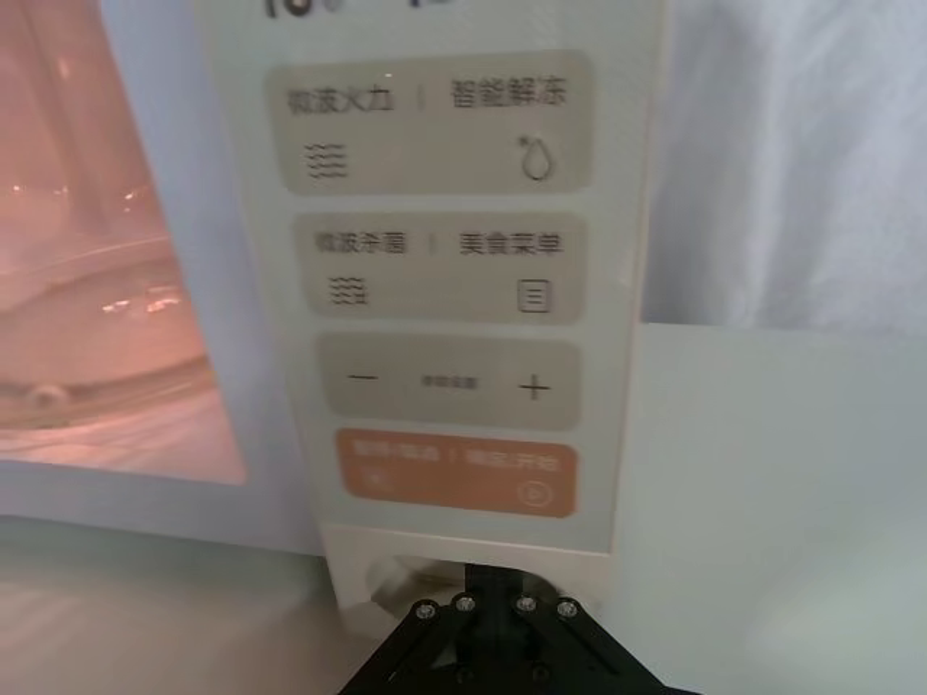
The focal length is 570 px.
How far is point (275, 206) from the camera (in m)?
0.112
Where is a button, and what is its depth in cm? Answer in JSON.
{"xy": [380, 576], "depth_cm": 16.4}
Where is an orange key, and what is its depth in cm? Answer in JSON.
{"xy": [456, 472], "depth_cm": 13.7}
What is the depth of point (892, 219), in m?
0.391
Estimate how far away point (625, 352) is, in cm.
11.4
